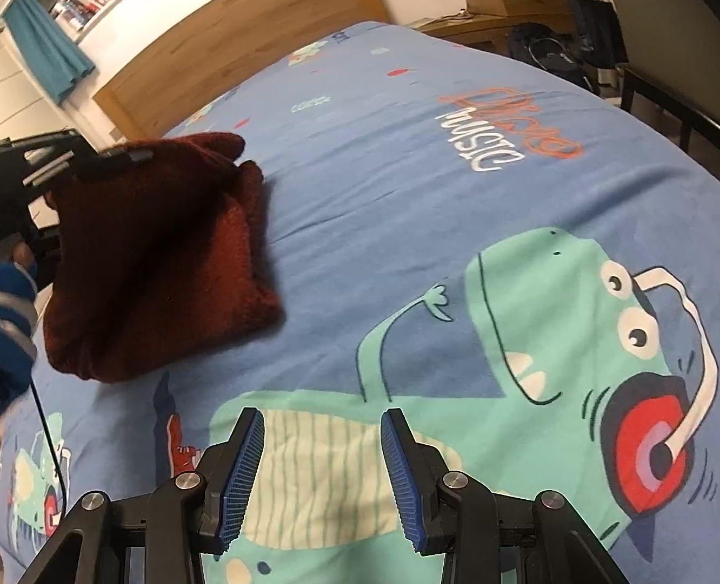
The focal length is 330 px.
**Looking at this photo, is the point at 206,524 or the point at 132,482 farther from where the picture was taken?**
point at 132,482

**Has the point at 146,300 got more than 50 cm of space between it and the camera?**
no

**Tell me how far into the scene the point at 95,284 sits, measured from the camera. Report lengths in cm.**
22.1

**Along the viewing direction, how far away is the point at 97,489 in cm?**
18.5

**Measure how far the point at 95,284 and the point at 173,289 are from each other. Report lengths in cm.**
7.6

